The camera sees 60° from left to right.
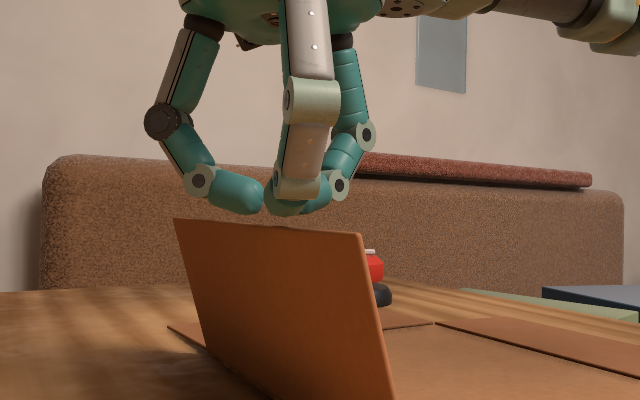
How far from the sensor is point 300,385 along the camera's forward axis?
0.900ft

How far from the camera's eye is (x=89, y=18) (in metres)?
1.414

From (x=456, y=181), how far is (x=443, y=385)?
1600 mm

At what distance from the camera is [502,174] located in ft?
6.263

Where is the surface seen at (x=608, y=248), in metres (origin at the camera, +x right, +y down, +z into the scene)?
(1.184, 0.199, 2.277)

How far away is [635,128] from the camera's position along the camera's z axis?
9.013 ft

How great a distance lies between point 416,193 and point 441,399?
145.0cm

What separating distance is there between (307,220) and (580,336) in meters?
1.078

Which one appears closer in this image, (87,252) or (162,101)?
(162,101)

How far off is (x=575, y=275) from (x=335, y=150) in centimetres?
214.5

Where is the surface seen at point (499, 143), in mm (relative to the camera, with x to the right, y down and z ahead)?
(720, -227, 2225)

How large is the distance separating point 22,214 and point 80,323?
98.2cm

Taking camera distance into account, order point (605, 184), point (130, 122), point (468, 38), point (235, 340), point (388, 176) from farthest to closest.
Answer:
point (605, 184), point (468, 38), point (388, 176), point (130, 122), point (235, 340)

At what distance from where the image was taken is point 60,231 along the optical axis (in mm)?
1205

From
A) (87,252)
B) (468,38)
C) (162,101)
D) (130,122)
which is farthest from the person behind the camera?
(468,38)

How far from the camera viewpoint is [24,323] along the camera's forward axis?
1.601ft

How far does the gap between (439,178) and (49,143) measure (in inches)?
46.32

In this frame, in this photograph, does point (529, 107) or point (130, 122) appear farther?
point (529, 107)

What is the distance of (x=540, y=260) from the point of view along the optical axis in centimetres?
204.8

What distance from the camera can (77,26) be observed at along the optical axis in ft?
4.591

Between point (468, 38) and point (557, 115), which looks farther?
point (557, 115)

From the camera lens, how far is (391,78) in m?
1.933

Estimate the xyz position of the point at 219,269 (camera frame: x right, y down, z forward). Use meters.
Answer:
(-0.060, 0.041, 0.329)
